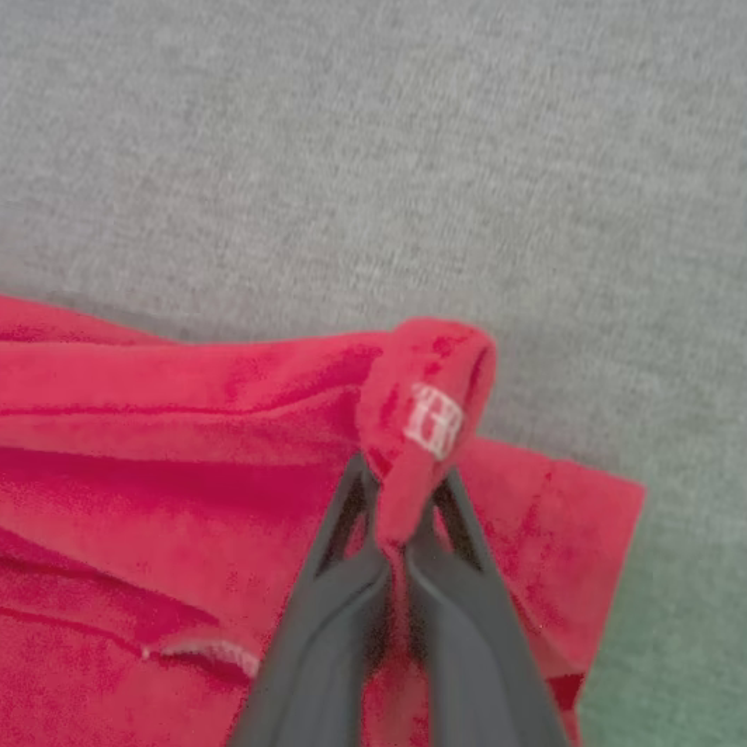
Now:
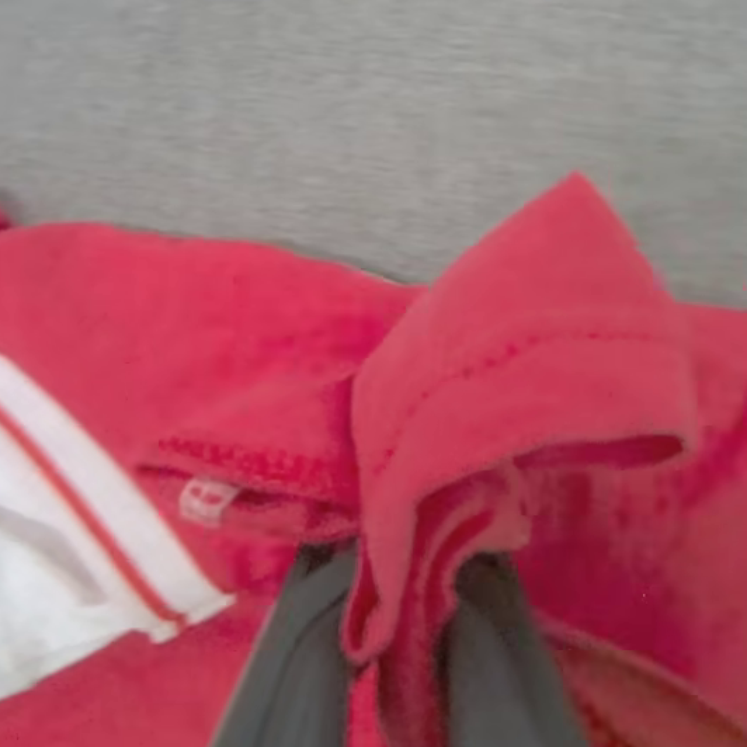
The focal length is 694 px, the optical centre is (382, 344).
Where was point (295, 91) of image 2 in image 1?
[416, 145]
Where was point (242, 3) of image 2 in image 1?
[362, 31]
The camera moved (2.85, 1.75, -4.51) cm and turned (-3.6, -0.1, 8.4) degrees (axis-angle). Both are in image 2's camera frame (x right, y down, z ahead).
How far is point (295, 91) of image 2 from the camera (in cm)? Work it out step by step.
Same point in image 1: (416, 145)
Lens distortion: small
With the camera's turn undone = (416, 145) rotated by (3.6, 0.1, -8.4) degrees = (385, 94)
Disparity in x = 385 − 295 = 90 px
Pixels from centre = 385 − 382 = 3 px
Depth = (focal length × move right − pixels from centre × move ahead) / disparity = (694 × 2.85 − 3 × (-4.51)) / 90 = (1977.9 − (-13.53)) / 90 = 1991.43 / 90 = 22.1 cm
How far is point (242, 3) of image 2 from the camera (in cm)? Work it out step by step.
Same point in image 1: (362, 31)
Lens distortion: small
With the camera's turn undone = (362, 31) rotated by (3.6, 0.1, -8.4) degrees = (312, -16)
Disparity in x = 312 − 242 = 70 px
Pixels from centre = 312 − 382 = -70 px
Depth = (focal length × move right − pixels from centre × move ahead) / disparity = (694 × 2.85 − (-70) × (-4.51)) / 70 = (1977.9 − 315.7) / 70 = 1662.2 / 70 = 23.7 cm
